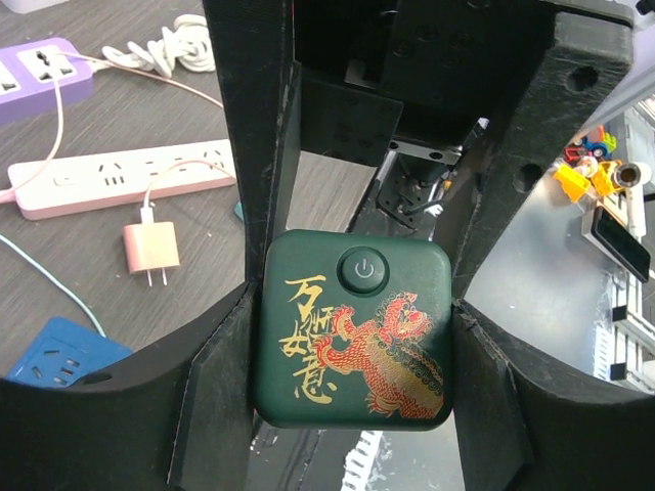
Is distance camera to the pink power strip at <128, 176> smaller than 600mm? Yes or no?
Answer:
yes
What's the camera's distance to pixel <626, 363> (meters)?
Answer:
roughly 0.729m
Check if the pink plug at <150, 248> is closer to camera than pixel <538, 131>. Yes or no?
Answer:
no
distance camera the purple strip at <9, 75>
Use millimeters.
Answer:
roughly 413mm
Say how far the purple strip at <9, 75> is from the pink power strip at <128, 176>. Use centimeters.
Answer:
roughly 12.7cm
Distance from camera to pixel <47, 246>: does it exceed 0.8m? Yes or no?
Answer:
no
